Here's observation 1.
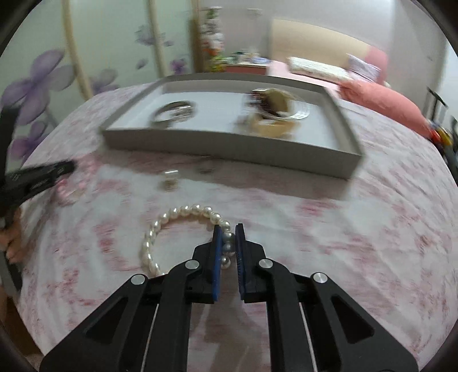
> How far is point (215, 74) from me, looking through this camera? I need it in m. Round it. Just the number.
0.29
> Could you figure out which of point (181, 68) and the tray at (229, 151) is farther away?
point (181, 68)
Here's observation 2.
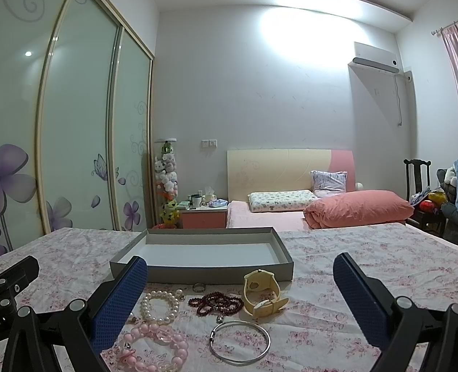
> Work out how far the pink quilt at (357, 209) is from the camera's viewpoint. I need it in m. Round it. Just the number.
1.21
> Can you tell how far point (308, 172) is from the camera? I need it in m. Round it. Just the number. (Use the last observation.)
2.35
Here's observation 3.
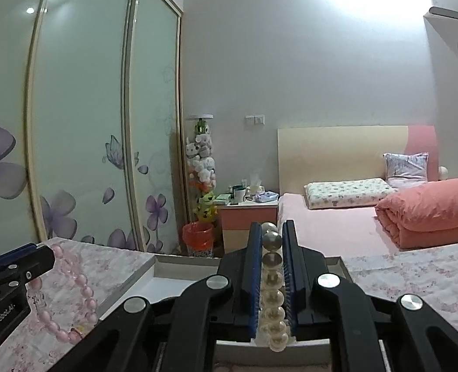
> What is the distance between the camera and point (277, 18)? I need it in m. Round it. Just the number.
2.09
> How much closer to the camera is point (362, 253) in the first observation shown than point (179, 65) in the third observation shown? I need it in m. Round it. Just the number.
2.23
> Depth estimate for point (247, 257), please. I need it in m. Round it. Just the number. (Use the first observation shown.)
0.08
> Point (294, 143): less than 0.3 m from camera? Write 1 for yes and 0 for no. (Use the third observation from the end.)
1
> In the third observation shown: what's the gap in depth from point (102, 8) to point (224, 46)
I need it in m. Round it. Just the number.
1.04
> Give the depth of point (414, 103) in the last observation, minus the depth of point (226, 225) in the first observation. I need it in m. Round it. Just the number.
1.80
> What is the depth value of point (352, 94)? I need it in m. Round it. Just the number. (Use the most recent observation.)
2.06
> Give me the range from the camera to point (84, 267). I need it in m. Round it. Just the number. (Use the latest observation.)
0.48
